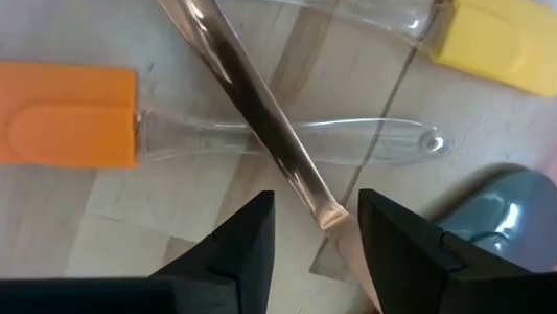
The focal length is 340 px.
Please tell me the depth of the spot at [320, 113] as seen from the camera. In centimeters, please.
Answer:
12.2
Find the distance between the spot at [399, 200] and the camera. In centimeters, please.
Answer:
13.7
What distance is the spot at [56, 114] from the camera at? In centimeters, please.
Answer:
10.4
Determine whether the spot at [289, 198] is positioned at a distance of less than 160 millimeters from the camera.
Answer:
yes
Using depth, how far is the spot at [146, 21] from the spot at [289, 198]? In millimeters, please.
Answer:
77
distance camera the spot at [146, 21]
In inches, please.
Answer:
4.1
